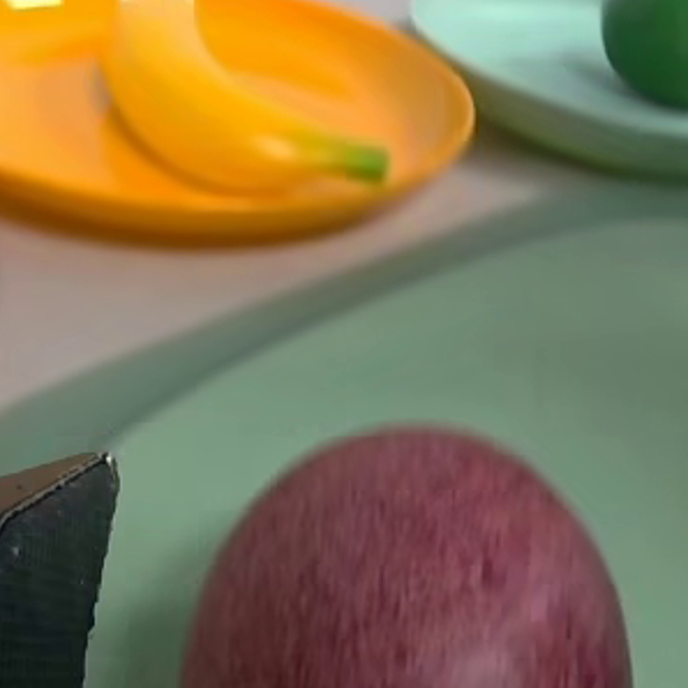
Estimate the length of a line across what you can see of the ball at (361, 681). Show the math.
True span ≈ 5.3 cm
Endpoints: (181, 681), (631, 681)
Apparent span = 631 − 181 = 450 px
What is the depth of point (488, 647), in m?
0.095
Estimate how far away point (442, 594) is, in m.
0.098
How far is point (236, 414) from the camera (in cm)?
19.5
